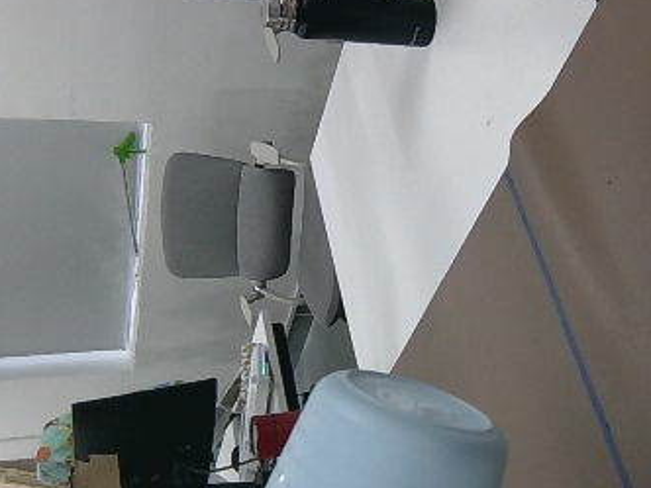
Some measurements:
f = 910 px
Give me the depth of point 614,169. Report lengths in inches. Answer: The camera is 25.8 in from point 614,169.
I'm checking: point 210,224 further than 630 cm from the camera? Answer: No
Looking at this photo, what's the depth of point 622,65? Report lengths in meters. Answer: I'd estimate 0.642 m.
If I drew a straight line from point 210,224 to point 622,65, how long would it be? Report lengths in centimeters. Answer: Around 254.5 cm.
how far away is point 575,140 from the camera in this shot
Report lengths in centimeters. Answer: Point 575,140 sits about 70.6 cm away.
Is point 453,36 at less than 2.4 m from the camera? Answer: Yes
